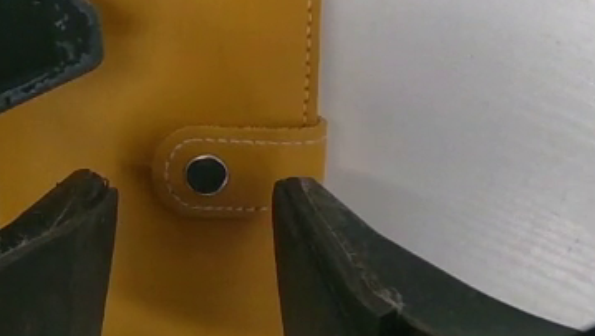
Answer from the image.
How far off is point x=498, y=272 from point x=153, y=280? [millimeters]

90 millimeters

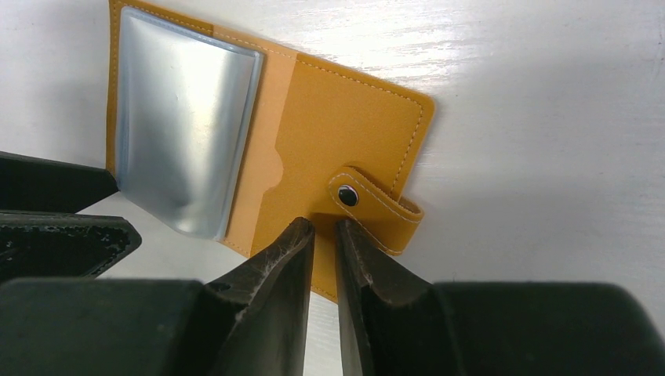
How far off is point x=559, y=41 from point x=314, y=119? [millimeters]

89 millimeters

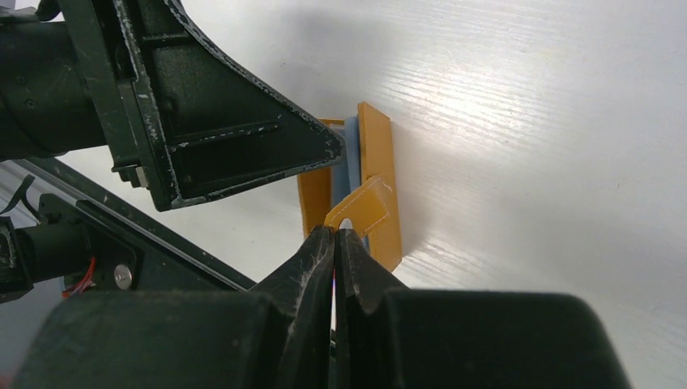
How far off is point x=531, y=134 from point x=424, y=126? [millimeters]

69 millimeters

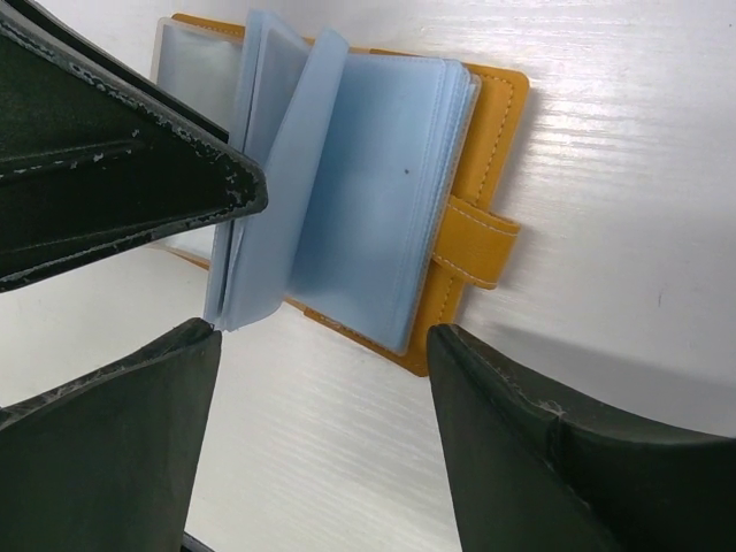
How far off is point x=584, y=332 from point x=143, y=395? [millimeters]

137 millimeters

